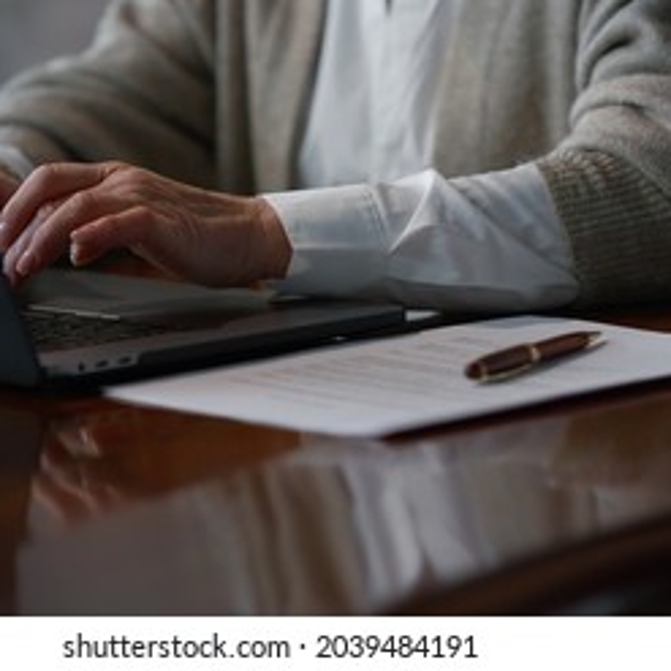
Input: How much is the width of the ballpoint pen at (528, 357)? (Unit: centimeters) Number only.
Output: 1.2
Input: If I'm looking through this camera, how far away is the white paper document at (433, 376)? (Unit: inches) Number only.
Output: 53.1
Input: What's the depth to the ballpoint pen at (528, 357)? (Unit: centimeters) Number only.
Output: 134.9
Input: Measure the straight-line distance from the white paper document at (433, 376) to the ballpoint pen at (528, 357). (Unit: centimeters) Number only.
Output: 4.6
